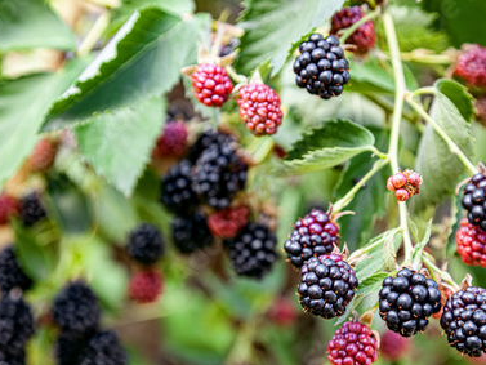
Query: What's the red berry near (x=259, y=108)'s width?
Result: Roughly 1.7 cm.
